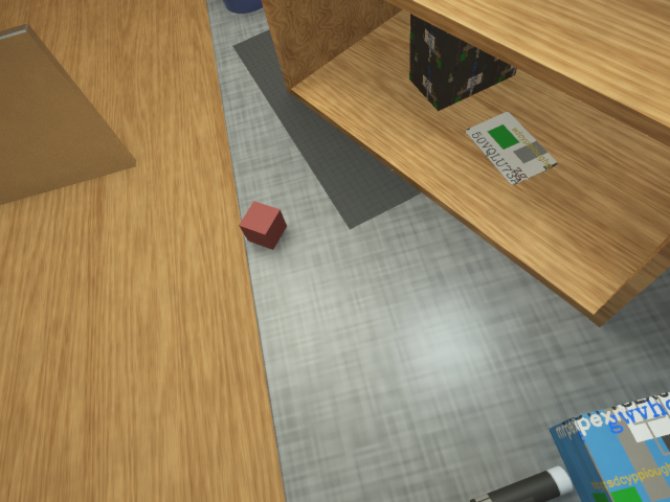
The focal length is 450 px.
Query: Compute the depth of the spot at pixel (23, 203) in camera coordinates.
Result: 1.457 m.
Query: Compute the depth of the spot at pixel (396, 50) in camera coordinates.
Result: 0.567 m.
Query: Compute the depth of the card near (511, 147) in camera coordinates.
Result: 0.468 m.
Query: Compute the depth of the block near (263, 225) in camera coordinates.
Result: 0.439 m.
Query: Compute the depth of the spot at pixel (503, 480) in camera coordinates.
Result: 0.336 m.
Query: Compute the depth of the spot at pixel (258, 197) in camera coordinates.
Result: 0.497 m.
